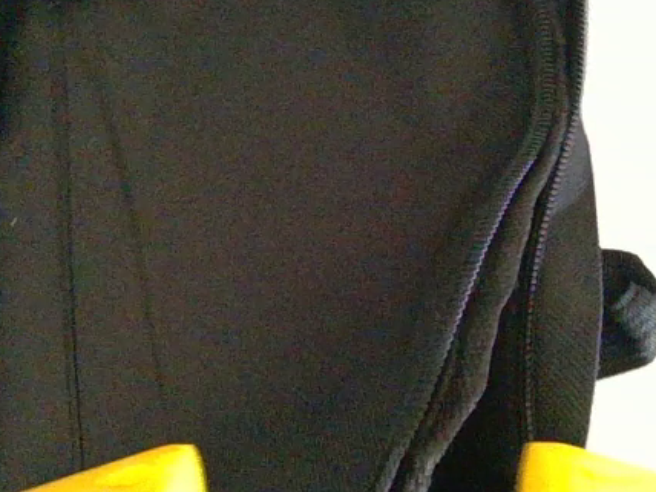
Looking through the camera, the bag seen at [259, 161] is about 181 mm away.
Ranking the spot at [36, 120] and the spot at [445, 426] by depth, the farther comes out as the spot at [36, 120].
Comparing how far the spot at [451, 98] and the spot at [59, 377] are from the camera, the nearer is the spot at [451, 98].
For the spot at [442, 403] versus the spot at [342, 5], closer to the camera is the spot at [442, 403].
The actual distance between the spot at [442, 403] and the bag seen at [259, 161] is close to 104 mm.
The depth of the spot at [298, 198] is 176 mm.
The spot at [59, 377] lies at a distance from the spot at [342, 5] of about 141 mm.
